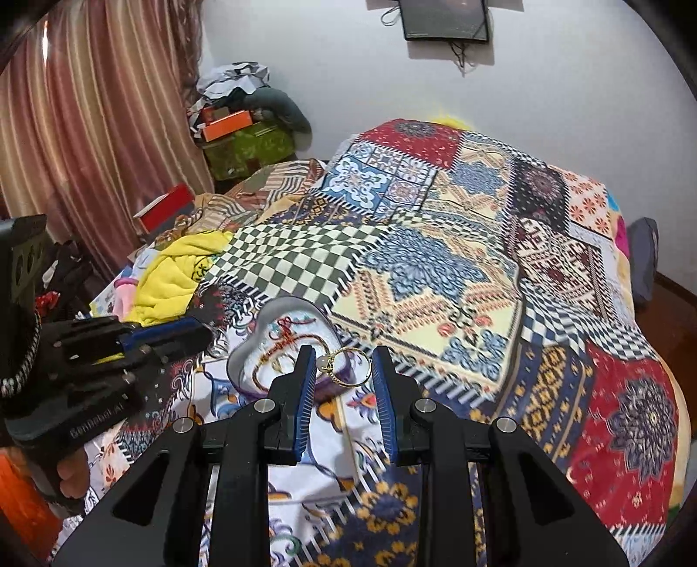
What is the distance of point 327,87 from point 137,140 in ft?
4.142

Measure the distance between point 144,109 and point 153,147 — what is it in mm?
294

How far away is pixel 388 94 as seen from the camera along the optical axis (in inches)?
44.61

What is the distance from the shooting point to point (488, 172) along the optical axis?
1.647ft

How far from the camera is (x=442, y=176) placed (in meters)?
0.530

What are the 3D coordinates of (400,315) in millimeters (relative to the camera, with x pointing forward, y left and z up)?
(232, -53, -24)

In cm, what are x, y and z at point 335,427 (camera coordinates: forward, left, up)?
(19.2, 0.4, -10.9)

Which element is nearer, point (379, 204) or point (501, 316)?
point (501, 316)

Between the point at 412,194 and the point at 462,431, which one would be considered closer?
the point at 462,431

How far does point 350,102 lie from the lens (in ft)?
4.141

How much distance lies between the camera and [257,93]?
1197 mm

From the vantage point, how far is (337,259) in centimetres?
28.6

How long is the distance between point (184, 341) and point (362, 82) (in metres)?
1.530

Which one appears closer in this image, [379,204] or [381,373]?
[381,373]

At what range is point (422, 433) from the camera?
0.069m

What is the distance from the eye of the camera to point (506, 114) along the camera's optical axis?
0.886 m

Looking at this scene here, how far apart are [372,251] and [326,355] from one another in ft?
0.433

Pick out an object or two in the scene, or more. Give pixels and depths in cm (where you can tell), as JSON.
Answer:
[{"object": "purple heart-shaped tin", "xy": [244, 349], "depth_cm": 21.9}, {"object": "curtain", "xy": [87, 109]}, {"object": "thin gold ring", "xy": [348, 369]}]
